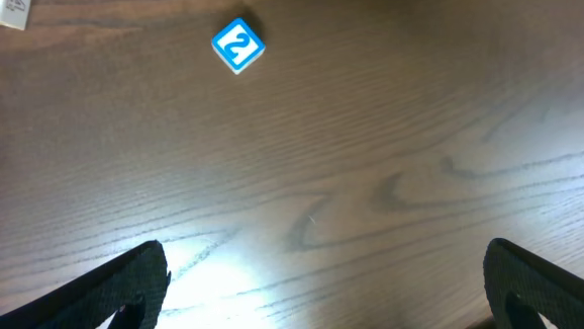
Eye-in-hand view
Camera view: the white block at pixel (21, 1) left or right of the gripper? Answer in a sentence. Relative to my fingers, the white block at pixel (21, 1) is on my left.
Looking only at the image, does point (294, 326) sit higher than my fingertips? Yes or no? No.
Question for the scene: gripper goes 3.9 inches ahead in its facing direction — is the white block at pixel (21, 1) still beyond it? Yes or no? yes
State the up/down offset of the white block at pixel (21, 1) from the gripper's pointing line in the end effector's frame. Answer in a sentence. To line the gripper up with the white block at pixel (21, 1) in its own frame, it must move 2.7 inches up.
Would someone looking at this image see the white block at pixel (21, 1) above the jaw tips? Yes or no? Yes.
